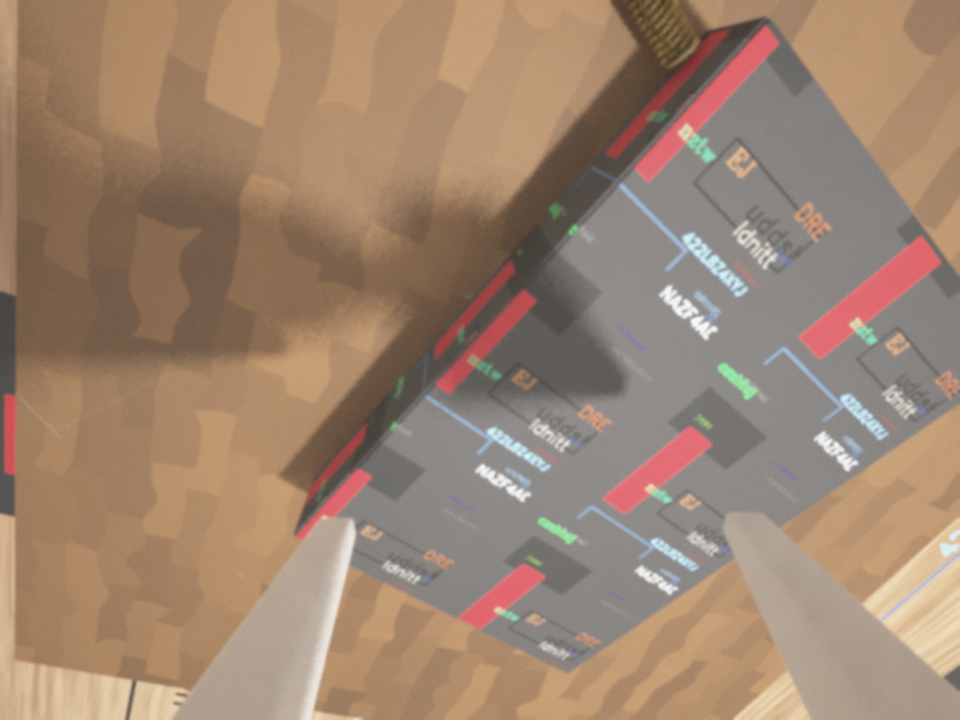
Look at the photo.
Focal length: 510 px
Operator: To point my fingers straight at the book at (x=657, y=365), up or down in my image?
Robot: up
Operator: is the spot at (x=656, y=605) left of the jaws
Reply YES or NO.
Robot: NO
Operator: Estimate the left/right move needed to align the gripper with the book at (x=657, y=365). Use meters. No need to be exact.
Robot: right by 0.04
